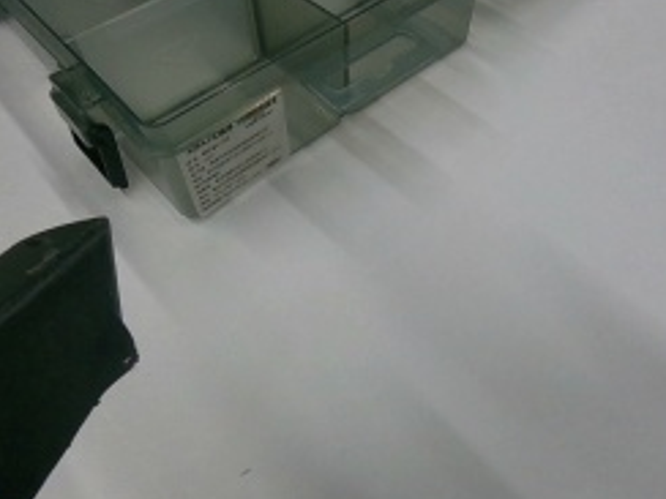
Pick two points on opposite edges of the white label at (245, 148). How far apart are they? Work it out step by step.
Physical size ≈ 3.4 cm
Edges: (188, 187), (286, 122)
Size in the image = √((286 − 188)² + (187 − 122)²) = 118 px
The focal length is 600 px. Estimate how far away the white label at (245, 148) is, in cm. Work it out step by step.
Distance = focal length × physical size ÷ size in the image = 600 × 3.4 ÷ 118 = 17.3 cm
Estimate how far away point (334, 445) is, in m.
0.139
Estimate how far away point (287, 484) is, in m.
0.134
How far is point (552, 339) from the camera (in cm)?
15.4
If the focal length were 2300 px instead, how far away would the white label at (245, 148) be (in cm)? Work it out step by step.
Distance = focal length × physical size ÷ size in the image = 2300 × 3.4 ÷ 118 = 66.3 cm
